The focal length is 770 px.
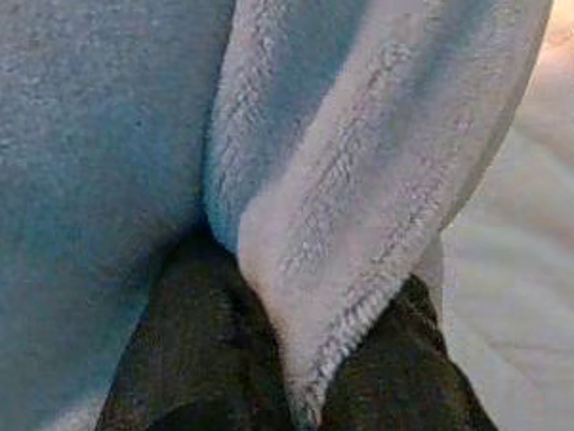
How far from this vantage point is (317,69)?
0.271 feet

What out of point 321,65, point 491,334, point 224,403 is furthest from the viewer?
point 491,334

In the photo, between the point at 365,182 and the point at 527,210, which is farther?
the point at 527,210

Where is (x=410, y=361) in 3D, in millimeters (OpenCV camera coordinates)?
(11, 13, 70)

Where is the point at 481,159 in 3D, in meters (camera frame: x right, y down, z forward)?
(0.020, -0.006, 0.083)

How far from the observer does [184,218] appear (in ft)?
0.281

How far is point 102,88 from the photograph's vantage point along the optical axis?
0.078 m

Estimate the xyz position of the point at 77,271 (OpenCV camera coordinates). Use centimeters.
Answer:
(-2.2, 0.6, 7.9)

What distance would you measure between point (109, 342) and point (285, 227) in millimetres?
23

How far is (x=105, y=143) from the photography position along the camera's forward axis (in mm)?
78

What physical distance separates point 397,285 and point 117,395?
28 mm

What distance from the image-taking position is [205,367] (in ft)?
0.216

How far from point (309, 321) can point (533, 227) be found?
0.239m

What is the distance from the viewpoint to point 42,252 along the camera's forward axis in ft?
0.252

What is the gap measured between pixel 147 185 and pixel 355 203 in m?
0.022

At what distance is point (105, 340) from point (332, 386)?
0.089ft

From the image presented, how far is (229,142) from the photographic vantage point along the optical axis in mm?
82

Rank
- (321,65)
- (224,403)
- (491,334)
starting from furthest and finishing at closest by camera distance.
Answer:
1. (491,334)
2. (321,65)
3. (224,403)

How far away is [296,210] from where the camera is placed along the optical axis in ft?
0.259

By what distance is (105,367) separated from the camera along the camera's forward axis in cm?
8.3

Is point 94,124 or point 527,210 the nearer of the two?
point 94,124

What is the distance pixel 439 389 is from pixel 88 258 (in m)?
0.037

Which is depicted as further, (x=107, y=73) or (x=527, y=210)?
(x=527, y=210)
